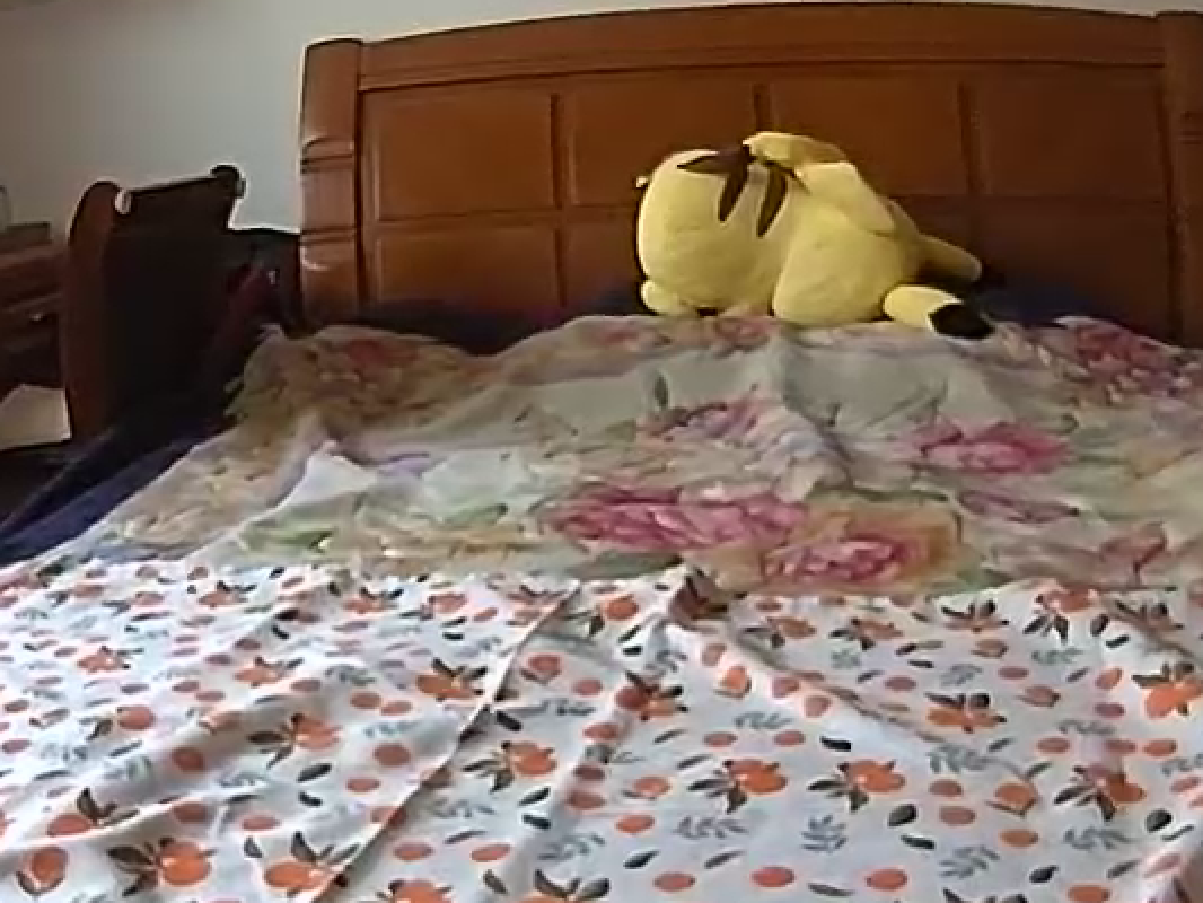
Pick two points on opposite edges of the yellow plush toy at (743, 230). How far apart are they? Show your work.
Actual size ≈ 37.7 cm
Edge pixels: (635, 230), (924, 230)
Apparent size = 924 - 635 = 289 px
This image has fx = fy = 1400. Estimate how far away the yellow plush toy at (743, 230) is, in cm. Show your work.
Distance from the camera = focal length * actual size / apparent size = 1400 * 37.7 / 289 = 182.6 cm
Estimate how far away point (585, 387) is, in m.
1.608
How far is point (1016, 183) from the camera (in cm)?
181.3
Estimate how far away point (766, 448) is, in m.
1.303
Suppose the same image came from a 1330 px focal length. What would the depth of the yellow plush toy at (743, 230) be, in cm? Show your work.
Distance from the camera = focal length * actual size / apparent size = 1330 * 37.7 / 289 = 173.5 cm
